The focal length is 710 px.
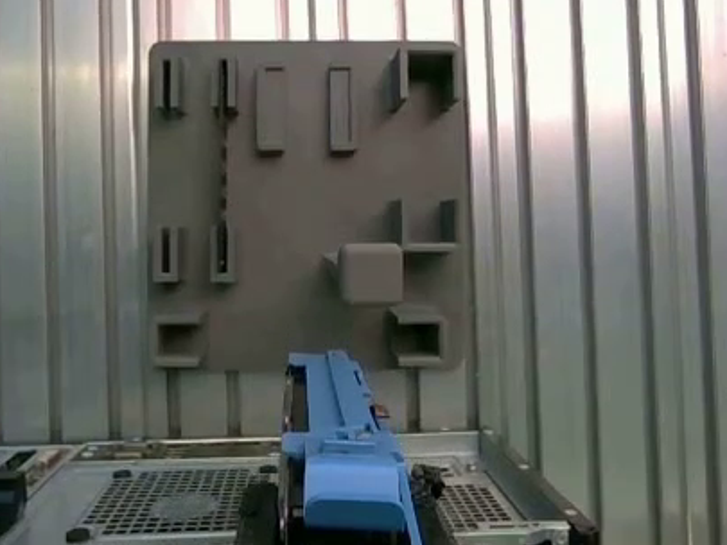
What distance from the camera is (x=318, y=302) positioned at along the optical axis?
467 mm

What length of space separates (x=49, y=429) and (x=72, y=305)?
8.3 cm

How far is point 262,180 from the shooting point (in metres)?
0.457

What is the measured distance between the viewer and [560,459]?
49.5 centimetres

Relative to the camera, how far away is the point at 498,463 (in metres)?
0.434

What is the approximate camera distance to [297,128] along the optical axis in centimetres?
45.7

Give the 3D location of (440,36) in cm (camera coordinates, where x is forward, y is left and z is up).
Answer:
(47.6, -5.1, 15.9)

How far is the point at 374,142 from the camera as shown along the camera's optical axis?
46.4cm

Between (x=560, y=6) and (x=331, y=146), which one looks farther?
(x=560, y=6)

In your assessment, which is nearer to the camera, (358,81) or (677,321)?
(358,81)

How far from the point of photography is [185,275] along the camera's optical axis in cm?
45.3

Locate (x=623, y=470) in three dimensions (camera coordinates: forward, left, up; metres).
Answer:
(0.500, -0.172, -0.131)

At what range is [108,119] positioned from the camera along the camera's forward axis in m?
0.454

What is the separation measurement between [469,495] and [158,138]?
0.284 meters

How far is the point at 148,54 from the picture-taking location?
1.463 ft

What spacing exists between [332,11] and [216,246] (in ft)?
0.580

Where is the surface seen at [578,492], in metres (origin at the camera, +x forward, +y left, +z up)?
(0.498, -0.142, -0.145)

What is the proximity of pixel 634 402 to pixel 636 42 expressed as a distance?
0.798ft

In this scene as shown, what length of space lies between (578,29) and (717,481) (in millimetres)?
318

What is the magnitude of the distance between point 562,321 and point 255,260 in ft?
0.683

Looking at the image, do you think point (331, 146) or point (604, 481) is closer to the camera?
point (331, 146)
